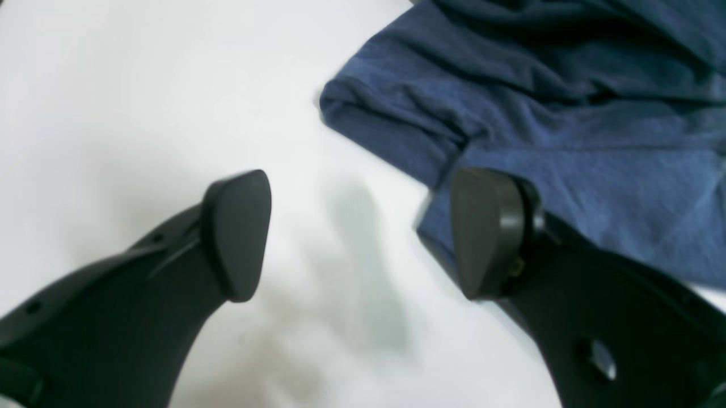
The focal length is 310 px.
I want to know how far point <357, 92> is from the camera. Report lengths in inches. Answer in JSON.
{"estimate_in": 8.3}

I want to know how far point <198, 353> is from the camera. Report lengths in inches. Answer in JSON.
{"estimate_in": 6.8}

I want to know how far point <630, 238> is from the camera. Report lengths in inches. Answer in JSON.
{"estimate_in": 7.1}

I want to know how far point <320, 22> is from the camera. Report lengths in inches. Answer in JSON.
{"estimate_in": 9.6}

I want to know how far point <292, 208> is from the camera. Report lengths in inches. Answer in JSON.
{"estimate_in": 7.8}

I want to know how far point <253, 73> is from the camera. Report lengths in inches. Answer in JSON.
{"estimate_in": 9.0}

